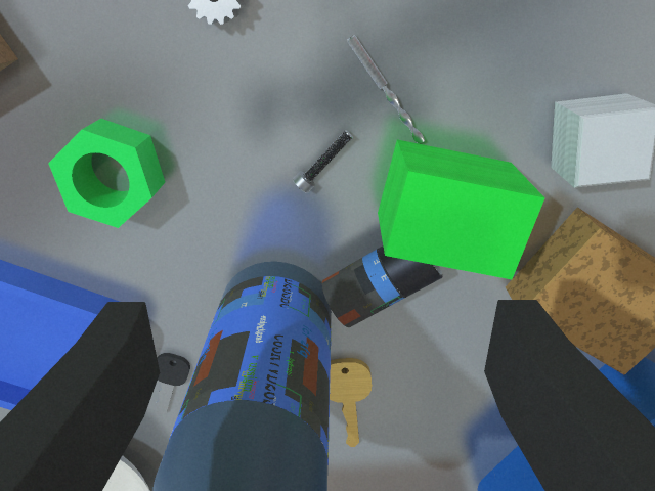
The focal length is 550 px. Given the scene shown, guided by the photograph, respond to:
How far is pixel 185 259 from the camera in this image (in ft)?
0.876

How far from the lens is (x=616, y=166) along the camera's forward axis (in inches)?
8.40

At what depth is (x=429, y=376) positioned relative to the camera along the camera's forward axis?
0.296 meters

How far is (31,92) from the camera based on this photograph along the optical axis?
23.3 centimetres

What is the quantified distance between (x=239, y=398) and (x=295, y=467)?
29mm

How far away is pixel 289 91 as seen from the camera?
231mm

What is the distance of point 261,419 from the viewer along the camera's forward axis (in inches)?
6.75

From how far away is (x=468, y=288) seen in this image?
0.271 meters

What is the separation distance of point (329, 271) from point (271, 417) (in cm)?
10.5

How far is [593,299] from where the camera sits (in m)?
0.243

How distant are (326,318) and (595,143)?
0.133 meters

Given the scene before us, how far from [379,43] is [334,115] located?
0.034m

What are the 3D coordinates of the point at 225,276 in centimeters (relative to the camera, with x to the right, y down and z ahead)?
(-5.1, 1.6, 27.1)

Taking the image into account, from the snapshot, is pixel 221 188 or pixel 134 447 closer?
pixel 221 188

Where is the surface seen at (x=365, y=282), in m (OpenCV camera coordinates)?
(0.017, 0.017, 0.244)
